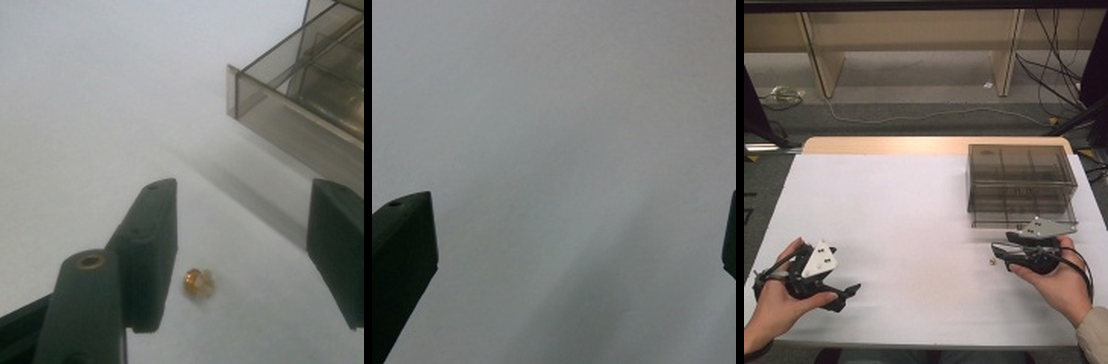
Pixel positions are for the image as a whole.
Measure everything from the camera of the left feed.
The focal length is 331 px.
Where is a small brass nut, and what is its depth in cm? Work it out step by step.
Pixel: (197, 281)
Opposite edges: (184, 284), (214, 284)
Size in the image = 214 − 184 = 30 px
True size ≈ 1.4 cm
Distance = focal length × true size / size in the image = 331 × 1.4 / 30 = 15.4 cm
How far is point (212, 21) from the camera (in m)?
0.291
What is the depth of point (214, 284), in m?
0.151
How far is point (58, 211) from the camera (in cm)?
17.4
